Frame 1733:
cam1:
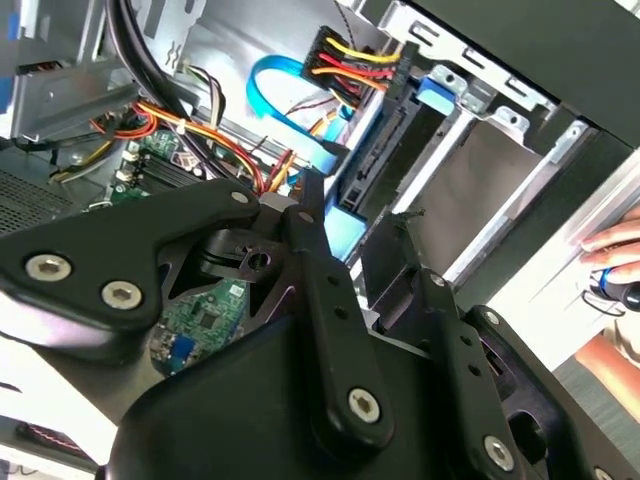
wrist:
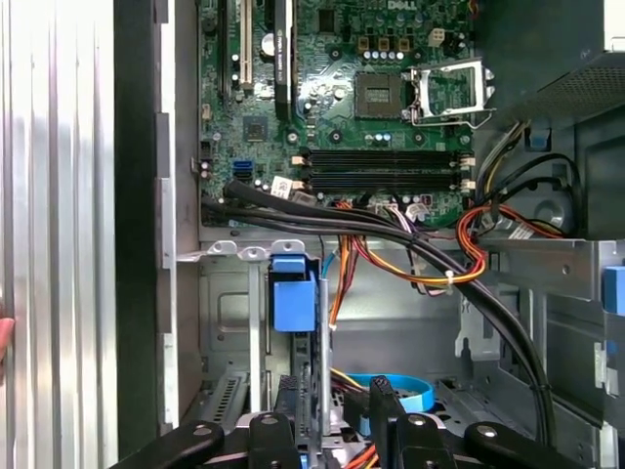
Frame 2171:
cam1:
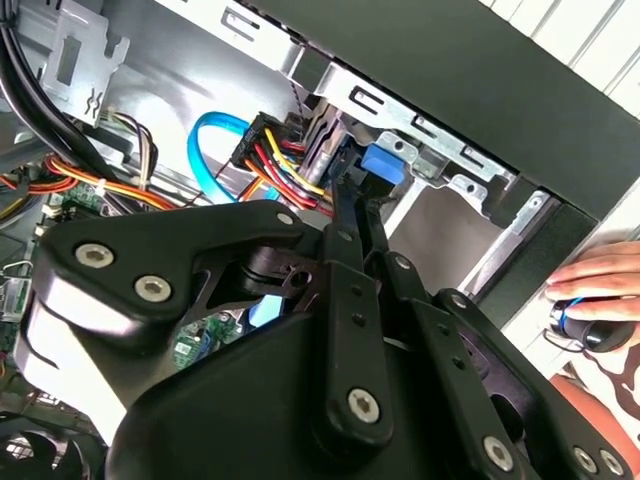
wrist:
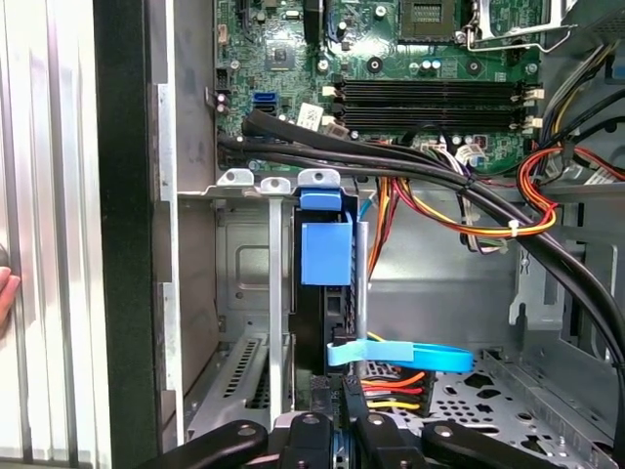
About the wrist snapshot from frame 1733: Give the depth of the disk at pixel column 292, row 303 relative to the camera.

The disk at pixel column 292, row 303 lies at roughly 203 mm from the camera.

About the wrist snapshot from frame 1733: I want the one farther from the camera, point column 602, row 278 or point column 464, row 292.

Ranking point column 602, row 278 and point column 464, row 292 by depth, the farther comes out as point column 464, row 292.

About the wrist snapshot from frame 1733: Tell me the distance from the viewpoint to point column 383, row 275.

The scene depth at point column 383, row 275 is 367 mm.

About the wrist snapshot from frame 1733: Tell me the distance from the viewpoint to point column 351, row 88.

Point column 351, row 88 sits 347 mm from the camera.

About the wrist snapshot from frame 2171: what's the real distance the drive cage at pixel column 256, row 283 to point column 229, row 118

Going straight from the drive cage at pixel column 256, row 283 to point column 229, row 118 covers 132 mm.

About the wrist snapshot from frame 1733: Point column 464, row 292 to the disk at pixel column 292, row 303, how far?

Between point column 464, row 292 and the disk at pixel column 292, row 303, the distance is 139 mm.

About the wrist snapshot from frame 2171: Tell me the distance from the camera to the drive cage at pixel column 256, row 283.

From the lens, the drive cage at pixel column 256, row 283 is about 320 mm away.

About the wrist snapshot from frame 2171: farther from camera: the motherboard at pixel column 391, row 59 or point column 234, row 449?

Comparing point column 234, row 449 and the motherboard at pixel column 391, row 59, the more distant object is the motherboard at pixel column 391, row 59.

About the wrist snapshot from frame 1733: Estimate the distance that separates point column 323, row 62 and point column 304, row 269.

In the real scene, point column 323, row 62 and point column 304, row 269 are separated by 228 mm, point to point.

